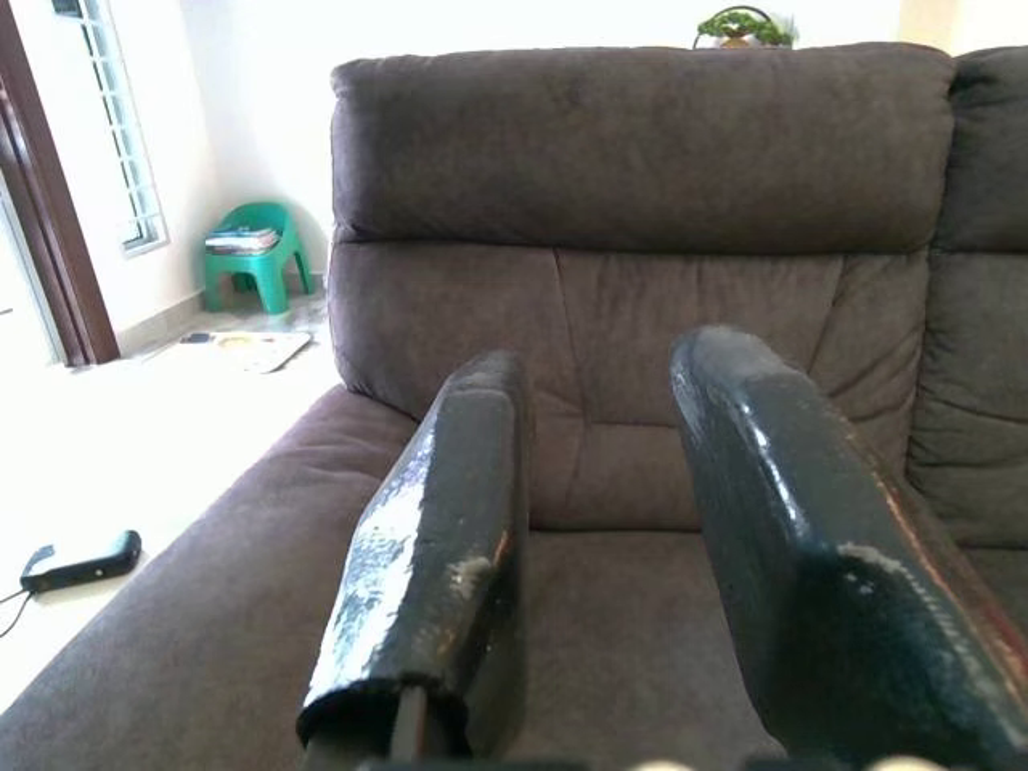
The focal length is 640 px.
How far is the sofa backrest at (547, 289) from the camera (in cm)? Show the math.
Actual span ~ 68.8 cm
Endpoints: (329, 294), (925, 283)
Span in pixels = sqrt((925 - 329)**2 + (294 - 283)**2) = 596 px
Distance = focal length * actual span / span in pixels = 640 * 68.8 / 596 = 73.9 cm
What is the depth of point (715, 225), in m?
0.703
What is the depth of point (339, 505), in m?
0.582
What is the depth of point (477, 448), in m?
0.066
